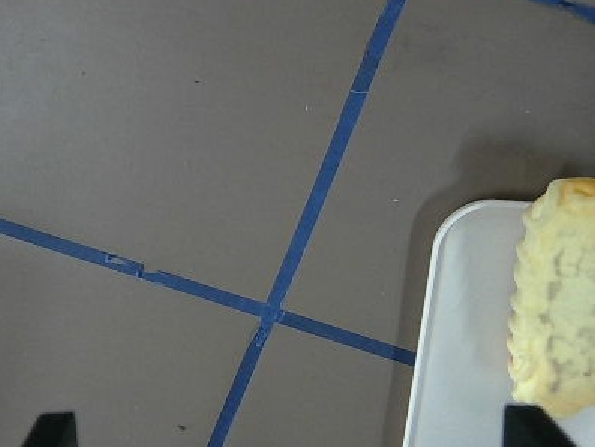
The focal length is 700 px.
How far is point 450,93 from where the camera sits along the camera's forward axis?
41.4cm

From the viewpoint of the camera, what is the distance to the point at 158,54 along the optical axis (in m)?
0.396

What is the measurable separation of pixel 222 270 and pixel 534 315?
186mm

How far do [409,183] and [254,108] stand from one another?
0.106 metres

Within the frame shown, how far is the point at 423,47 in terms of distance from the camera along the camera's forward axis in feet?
1.323

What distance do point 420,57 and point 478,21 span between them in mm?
38

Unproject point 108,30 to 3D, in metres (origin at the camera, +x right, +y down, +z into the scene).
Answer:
(-0.109, -0.111, 0.390)

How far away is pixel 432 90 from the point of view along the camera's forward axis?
41.2 cm

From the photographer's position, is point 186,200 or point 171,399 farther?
point 171,399

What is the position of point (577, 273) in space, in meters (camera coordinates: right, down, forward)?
(0.154, 0.027, 0.405)

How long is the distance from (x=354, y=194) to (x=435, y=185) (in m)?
0.049

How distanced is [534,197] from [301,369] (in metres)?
0.184

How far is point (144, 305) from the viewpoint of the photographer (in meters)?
0.451

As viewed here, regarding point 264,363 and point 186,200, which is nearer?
point 186,200

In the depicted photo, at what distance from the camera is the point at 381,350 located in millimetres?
470

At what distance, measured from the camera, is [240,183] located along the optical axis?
0.426 m

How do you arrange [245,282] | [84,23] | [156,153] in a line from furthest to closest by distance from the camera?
1. [245,282]
2. [156,153]
3. [84,23]

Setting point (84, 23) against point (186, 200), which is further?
point (186, 200)

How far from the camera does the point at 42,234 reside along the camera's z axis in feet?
1.415

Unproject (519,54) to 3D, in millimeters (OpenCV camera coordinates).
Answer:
(127, -97, 408)

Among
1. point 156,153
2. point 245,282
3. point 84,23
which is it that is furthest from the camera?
point 245,282

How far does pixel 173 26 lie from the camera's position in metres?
0.391

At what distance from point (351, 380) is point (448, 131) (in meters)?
0.176
